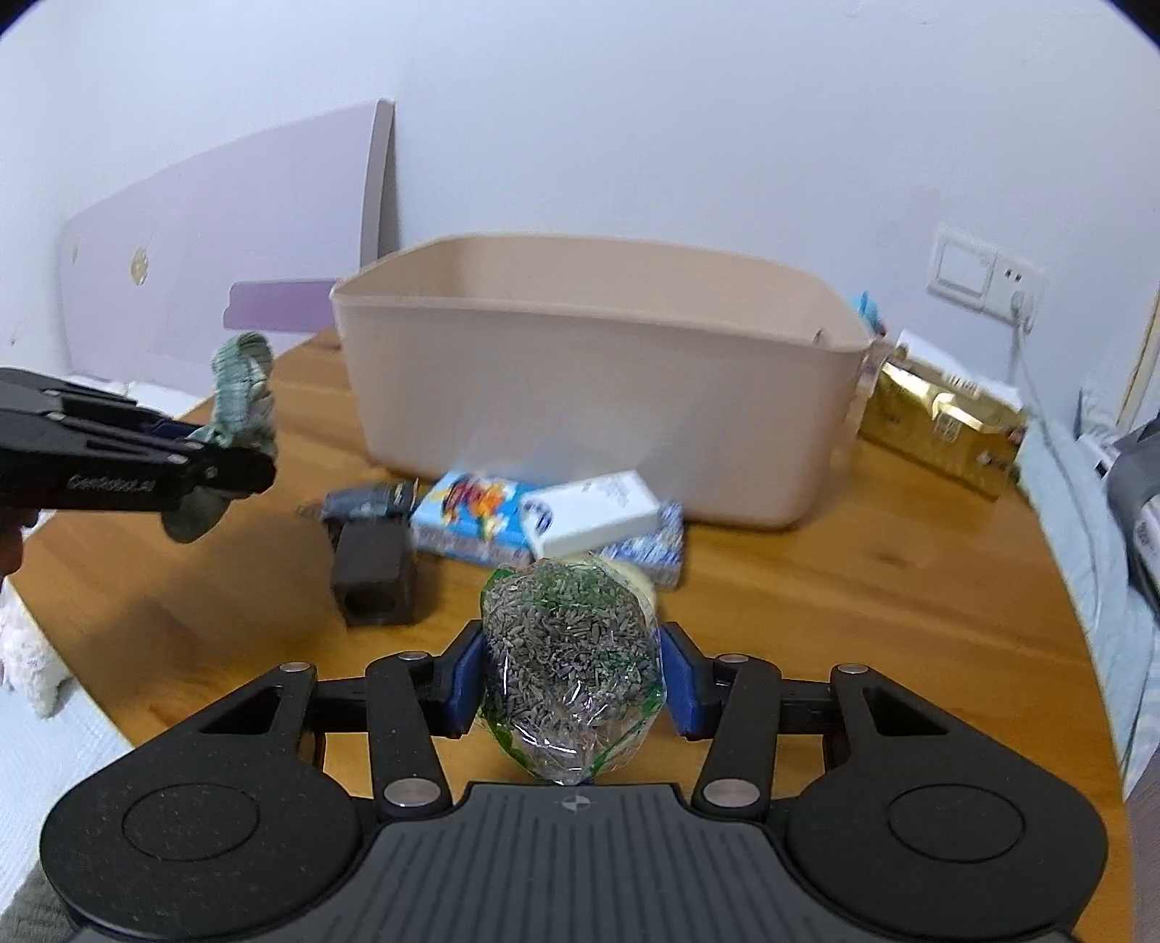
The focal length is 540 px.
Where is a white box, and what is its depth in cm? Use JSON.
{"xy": [598, 512], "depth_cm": 24.7}
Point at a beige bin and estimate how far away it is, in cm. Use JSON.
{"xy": [529, 358], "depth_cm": 24.0}
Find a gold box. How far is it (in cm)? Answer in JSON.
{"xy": [924, 414], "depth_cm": 34.4}
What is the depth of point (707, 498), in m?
0.277
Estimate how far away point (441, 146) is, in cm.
65.0
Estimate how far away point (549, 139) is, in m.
0.606
